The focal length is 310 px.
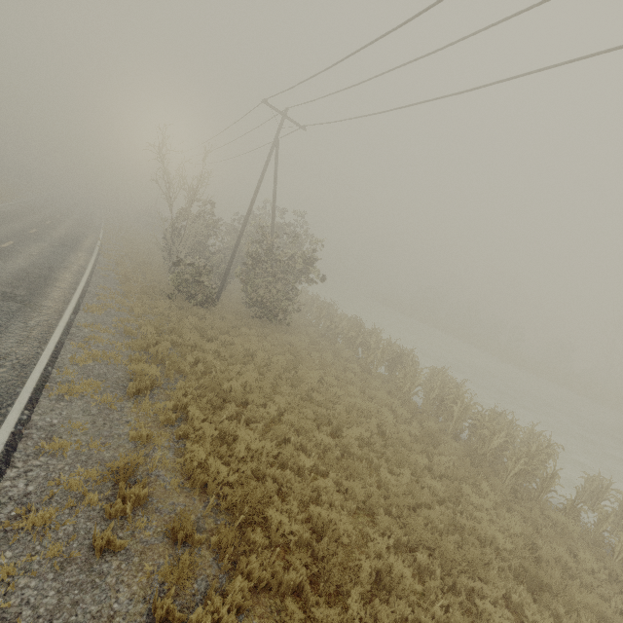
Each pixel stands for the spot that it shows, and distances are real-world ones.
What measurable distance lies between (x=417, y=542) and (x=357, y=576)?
70.9 inches

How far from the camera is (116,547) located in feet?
15.1

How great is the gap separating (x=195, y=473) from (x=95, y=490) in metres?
1.63

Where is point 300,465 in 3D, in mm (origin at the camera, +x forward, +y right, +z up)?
(7602, -273, -3765)

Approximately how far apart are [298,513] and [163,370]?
20.3 ft

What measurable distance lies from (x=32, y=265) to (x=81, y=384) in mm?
10597

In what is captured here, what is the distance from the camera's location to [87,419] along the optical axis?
692 centimetres

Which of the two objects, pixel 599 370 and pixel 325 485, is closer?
pixel 325 485

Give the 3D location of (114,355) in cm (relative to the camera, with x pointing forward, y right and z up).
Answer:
(965, -611, -137)

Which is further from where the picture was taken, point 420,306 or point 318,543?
point 420,306

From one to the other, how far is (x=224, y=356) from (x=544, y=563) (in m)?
11.2

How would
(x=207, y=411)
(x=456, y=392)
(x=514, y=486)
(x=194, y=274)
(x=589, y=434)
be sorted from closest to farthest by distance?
(x=207, y=411) → (x=514, y=486) → (x=456, y=392) → (x=194, y=274) → (x=589, y=434)

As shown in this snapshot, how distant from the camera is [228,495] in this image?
235 inches

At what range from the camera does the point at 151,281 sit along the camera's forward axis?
19547 mm

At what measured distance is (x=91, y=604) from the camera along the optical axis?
3957 millimetres

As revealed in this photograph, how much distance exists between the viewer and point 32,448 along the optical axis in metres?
5.76

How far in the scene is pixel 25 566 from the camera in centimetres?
411

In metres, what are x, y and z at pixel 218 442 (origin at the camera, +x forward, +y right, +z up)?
(7.46, -2.23, -3.14)

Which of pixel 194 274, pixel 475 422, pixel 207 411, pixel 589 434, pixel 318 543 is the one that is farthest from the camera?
pixel 589 434

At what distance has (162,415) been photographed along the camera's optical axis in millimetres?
7785

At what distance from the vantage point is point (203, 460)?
6496 millimetres

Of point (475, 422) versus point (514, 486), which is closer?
point (514, 486)
